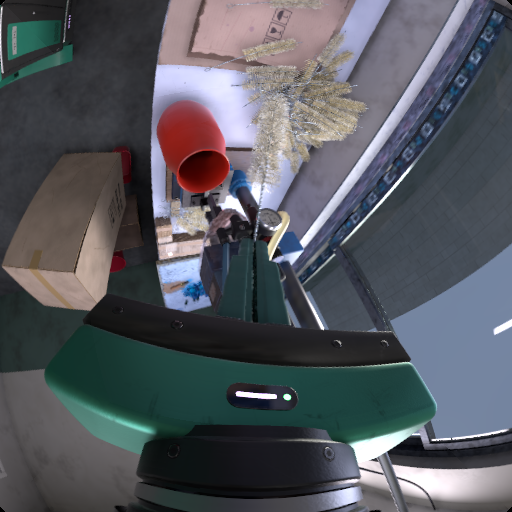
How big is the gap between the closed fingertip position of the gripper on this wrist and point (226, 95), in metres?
0.510

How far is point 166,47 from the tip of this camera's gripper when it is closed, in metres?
0.503

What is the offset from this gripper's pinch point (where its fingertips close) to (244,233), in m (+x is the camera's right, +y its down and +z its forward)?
(-0.020, -0.042, 0.237)

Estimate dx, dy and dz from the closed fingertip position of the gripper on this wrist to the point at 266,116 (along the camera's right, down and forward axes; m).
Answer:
(0.016, -0.161, 0.012)

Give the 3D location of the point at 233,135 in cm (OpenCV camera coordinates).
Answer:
(-7.0, -37.6, 60.0)

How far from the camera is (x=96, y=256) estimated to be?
841 mm

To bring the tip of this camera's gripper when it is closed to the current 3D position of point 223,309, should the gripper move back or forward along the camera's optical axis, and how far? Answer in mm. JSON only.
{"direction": "back", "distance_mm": 110}

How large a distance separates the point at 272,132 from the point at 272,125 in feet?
0.076

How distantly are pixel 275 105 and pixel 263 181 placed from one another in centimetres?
10.5

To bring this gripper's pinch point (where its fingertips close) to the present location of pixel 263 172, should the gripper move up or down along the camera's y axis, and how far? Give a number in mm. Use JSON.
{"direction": "up", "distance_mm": 86}

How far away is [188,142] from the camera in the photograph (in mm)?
354

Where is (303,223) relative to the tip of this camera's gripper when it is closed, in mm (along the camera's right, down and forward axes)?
(213, -139, 721)

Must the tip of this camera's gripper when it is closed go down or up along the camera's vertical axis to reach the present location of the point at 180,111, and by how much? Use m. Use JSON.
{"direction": "up", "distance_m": 0.315}

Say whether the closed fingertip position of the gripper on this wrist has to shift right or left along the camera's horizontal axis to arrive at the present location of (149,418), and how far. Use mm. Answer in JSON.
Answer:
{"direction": "left", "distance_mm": 21}

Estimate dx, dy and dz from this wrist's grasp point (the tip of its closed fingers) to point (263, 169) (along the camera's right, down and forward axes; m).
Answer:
(0.011, -0.082, -0.003)

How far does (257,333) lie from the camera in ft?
0.240

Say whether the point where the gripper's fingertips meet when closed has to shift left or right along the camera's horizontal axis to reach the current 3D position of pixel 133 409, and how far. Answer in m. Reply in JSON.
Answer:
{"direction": "left", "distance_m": 0.026}

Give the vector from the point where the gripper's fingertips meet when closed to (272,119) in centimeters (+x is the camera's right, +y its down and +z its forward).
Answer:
(2.3, -15.6, 1.0)

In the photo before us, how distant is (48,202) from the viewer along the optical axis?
0.673m
